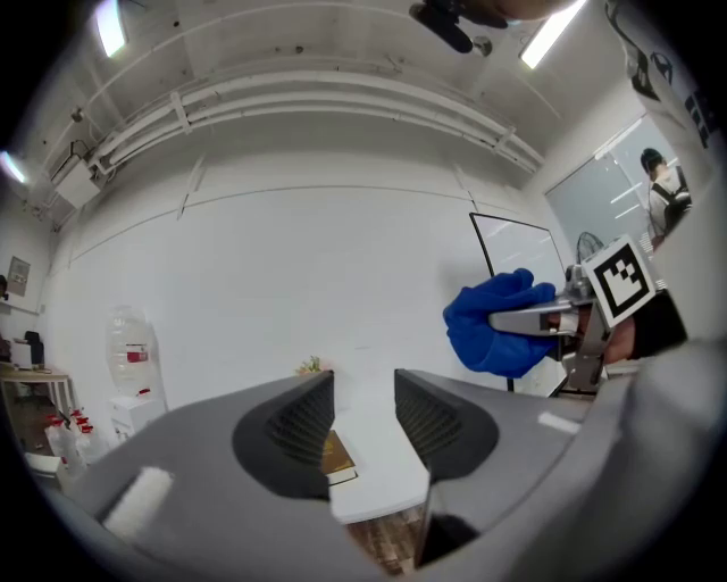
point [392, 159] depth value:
137.6 cm
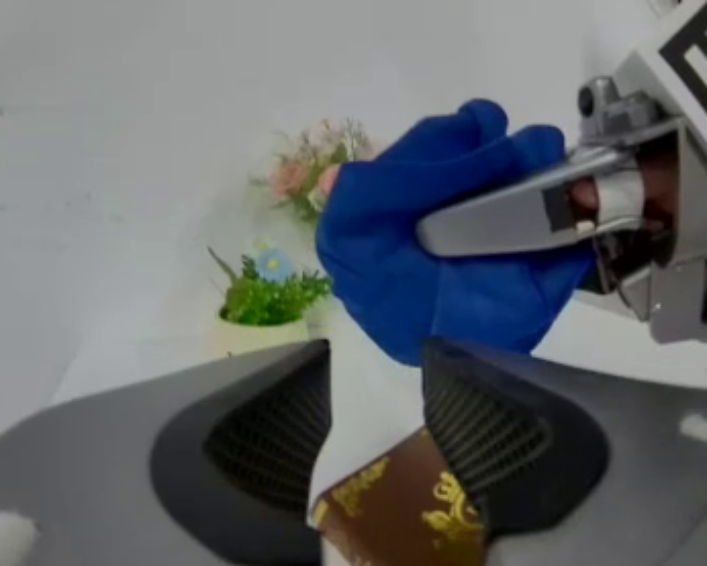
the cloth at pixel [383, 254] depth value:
14.1 cm
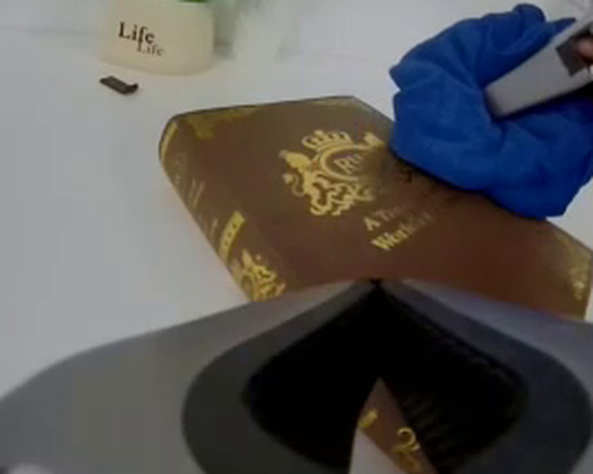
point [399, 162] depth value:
19.3 cm
